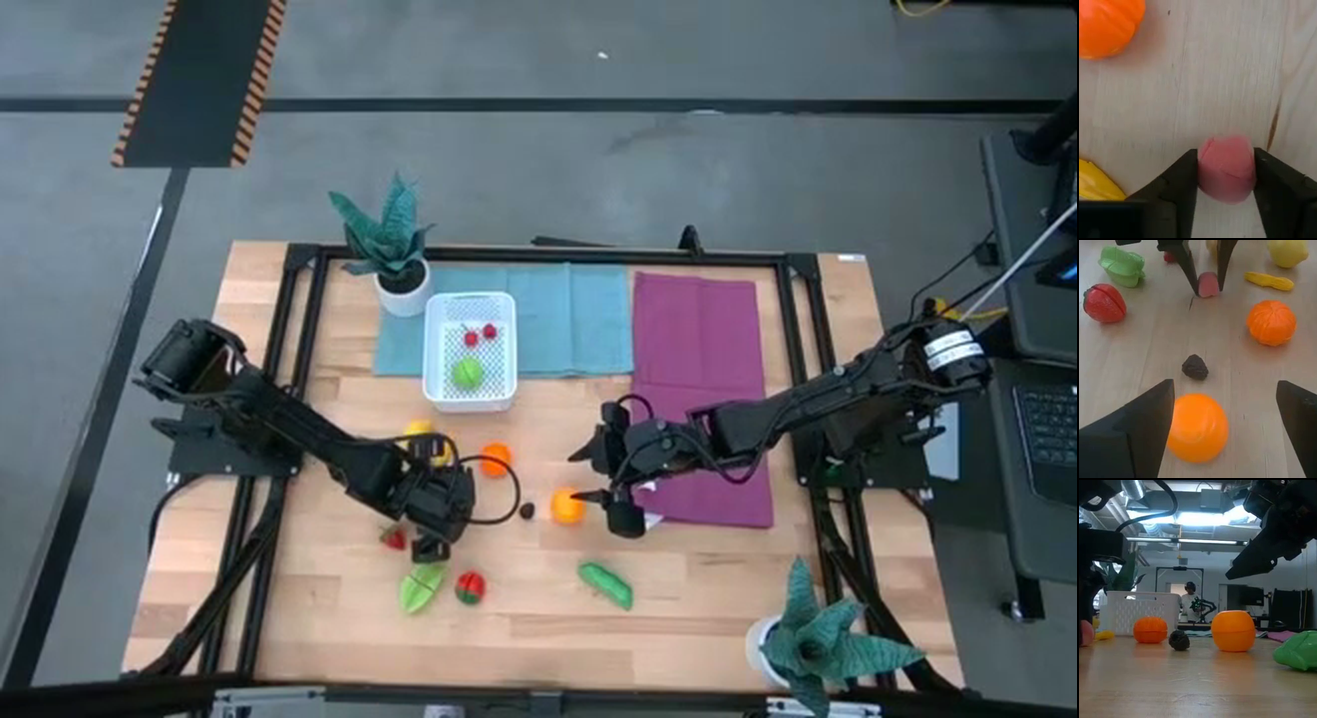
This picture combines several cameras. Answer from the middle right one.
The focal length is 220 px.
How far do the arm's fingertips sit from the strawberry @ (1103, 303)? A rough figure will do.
8 inches
